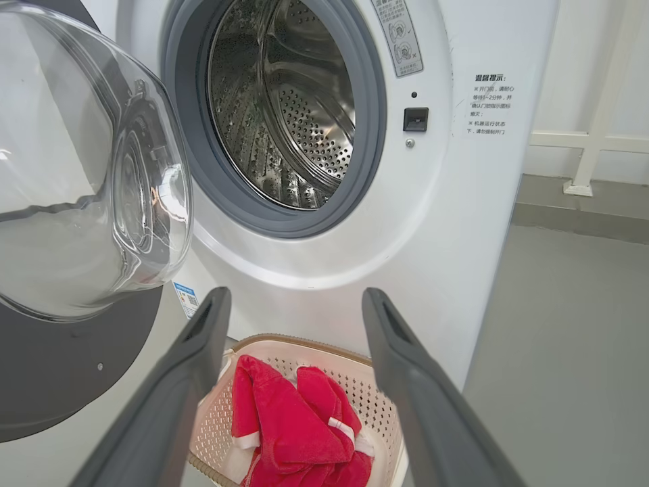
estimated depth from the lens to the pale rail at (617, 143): 37.9in
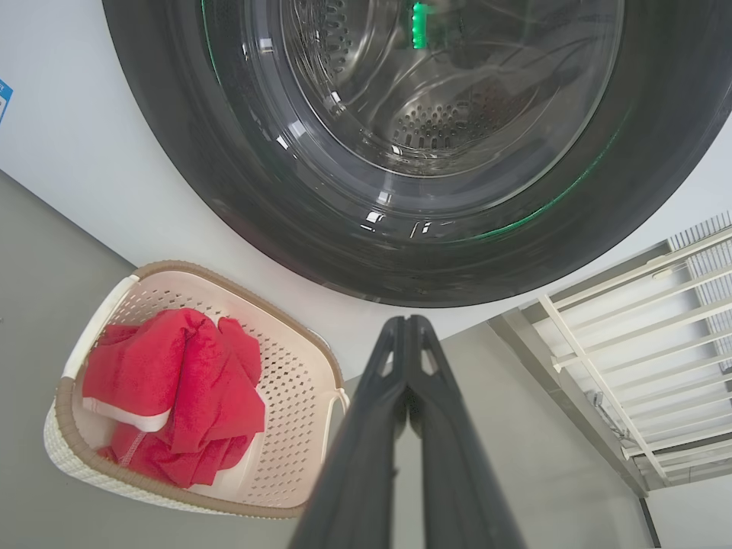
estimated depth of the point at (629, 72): 10.6in
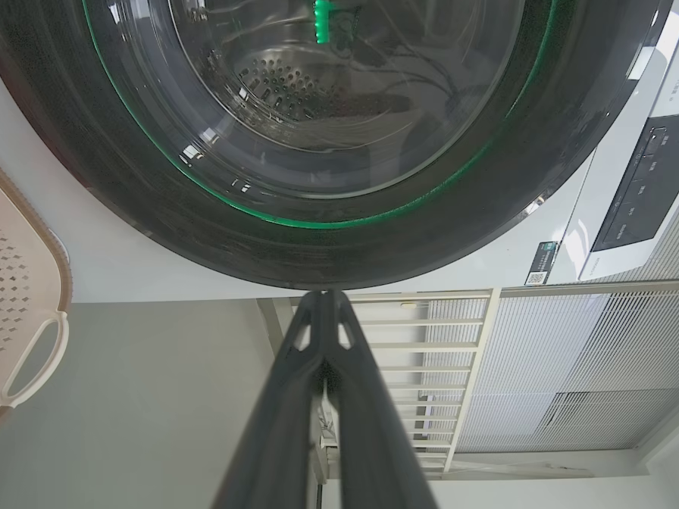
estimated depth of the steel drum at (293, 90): 13.5in
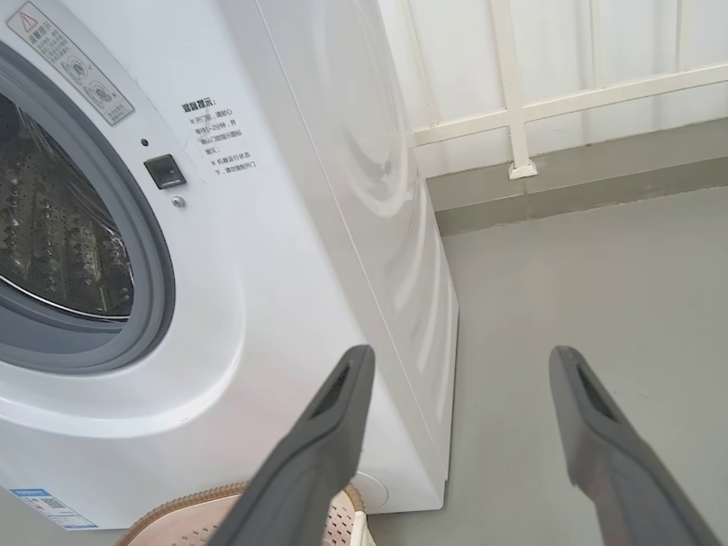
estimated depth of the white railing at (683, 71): 37.1in
